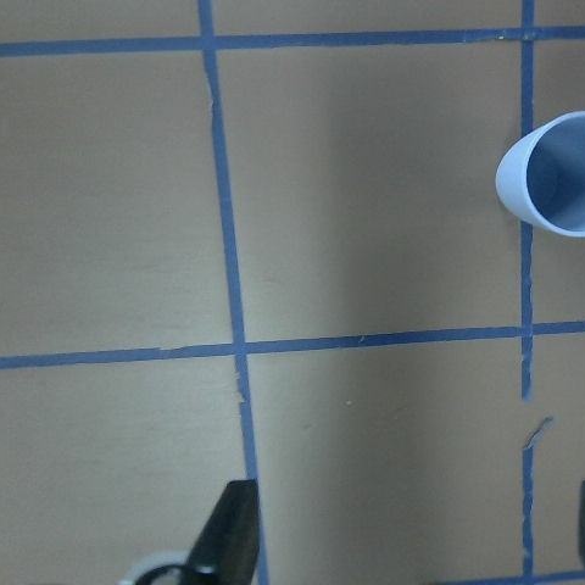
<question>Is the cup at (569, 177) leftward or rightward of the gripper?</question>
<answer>Right</answer>
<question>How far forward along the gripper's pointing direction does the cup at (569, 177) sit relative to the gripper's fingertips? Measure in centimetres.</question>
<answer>~30.9 cm</answer>
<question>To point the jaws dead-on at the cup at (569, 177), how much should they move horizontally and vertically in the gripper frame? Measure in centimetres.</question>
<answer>Right 14.4 cm, then up 11.8 cm</answer>
